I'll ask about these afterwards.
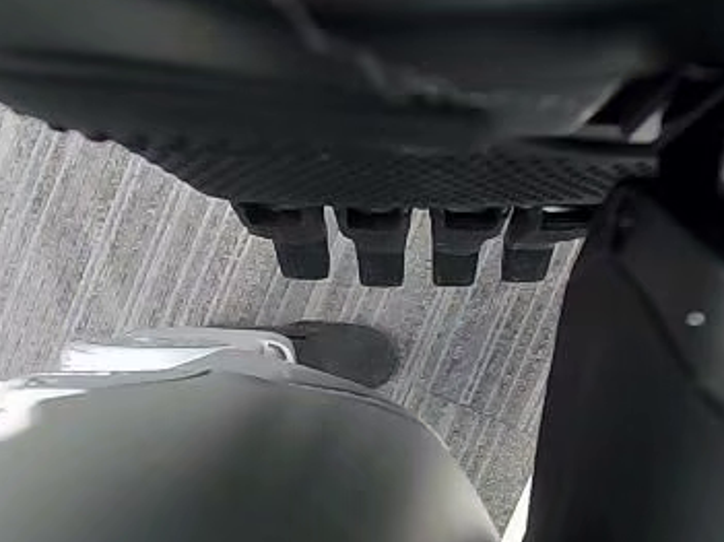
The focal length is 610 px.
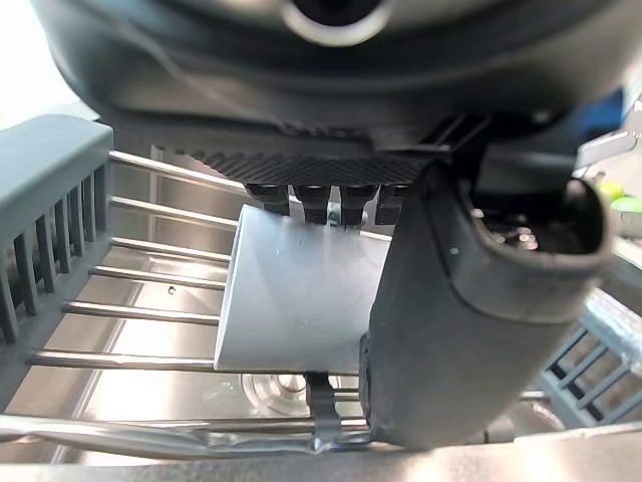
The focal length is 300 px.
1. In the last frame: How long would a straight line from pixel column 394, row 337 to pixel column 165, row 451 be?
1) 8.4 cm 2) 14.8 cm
1) 8.4 cm
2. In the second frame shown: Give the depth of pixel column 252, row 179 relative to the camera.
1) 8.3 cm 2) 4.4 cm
1) 8.3 cm
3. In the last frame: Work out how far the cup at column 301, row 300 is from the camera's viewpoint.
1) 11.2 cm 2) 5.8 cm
1) 11.2 cm
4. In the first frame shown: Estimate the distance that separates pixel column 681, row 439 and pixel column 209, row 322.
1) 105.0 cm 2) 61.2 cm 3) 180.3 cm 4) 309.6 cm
2) 61.2 cm
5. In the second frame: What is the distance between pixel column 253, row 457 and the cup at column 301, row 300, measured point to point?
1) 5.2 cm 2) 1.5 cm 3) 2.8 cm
1) 5.2 cm
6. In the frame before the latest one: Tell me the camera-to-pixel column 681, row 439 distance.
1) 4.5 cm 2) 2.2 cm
1) 4.5 cm
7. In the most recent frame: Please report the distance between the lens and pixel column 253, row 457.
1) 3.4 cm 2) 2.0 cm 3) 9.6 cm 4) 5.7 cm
3) 9.6 cm
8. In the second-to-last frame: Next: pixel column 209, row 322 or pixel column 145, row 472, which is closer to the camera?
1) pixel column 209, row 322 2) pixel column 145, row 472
2) pixel column 145, row 472
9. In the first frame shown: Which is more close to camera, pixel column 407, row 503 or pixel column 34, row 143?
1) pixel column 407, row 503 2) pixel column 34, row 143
1) pixel column 407, row 503
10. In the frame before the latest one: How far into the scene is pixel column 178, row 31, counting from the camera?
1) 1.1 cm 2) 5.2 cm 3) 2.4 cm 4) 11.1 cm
2) 5.2 cm
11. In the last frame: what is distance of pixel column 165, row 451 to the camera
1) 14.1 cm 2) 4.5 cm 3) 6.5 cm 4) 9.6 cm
4) 9.6 cm
